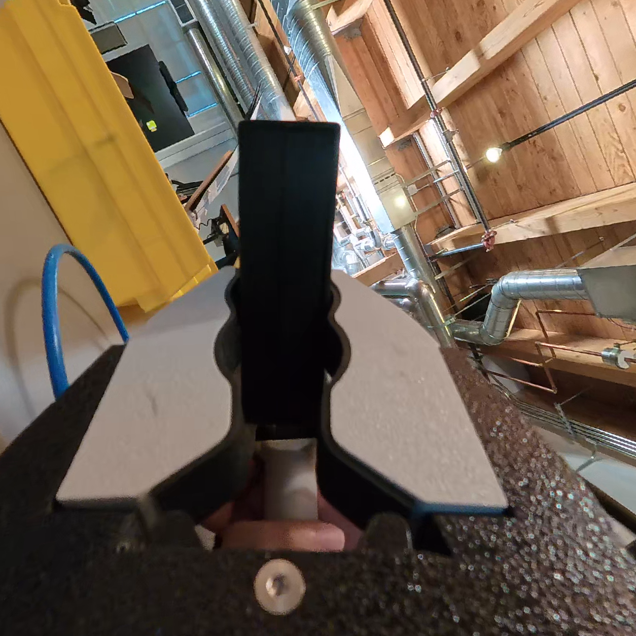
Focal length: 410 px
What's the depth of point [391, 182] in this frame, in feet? 12.8 feet
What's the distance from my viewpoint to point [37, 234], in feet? 0.9 feet
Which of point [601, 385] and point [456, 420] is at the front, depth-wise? point [456, 420]
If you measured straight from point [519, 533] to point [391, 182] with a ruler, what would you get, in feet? 13.5 feet
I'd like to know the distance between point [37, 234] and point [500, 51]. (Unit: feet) 10.3 feet
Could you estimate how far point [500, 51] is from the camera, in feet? 8.6 feet
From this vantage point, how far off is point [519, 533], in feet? 0.2 feet
